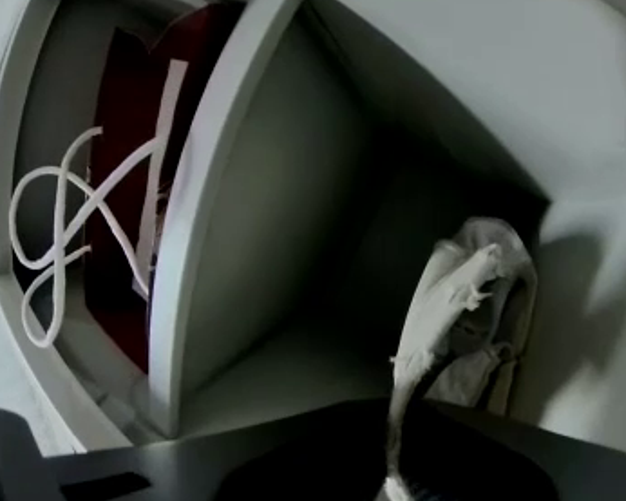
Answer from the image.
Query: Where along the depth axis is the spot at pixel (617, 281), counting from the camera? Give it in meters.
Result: About 0.081 m from the camera.
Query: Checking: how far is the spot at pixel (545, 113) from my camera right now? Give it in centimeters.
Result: Around 9.4 cm.
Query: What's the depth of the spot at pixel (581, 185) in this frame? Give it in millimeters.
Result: Roughly 129 mm.
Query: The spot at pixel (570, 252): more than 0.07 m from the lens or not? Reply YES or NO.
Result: YES
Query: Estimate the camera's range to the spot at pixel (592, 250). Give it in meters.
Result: It's 0.111 m away.
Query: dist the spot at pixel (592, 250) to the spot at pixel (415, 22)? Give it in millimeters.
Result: That's roughly 164 mm.
